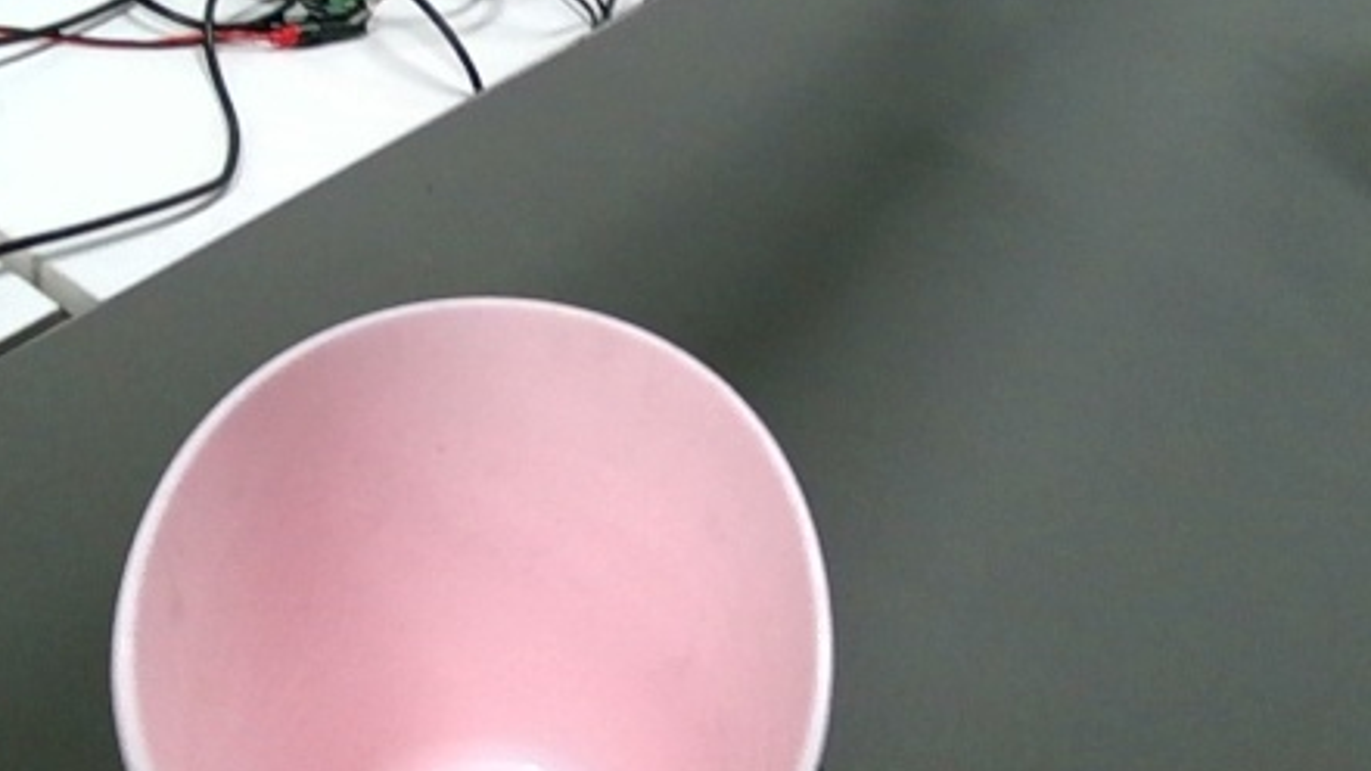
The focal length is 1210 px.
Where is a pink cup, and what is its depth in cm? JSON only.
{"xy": [477, 614], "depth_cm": 17.1}
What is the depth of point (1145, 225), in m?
0.669
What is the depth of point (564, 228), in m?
0.547
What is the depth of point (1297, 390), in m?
0.588
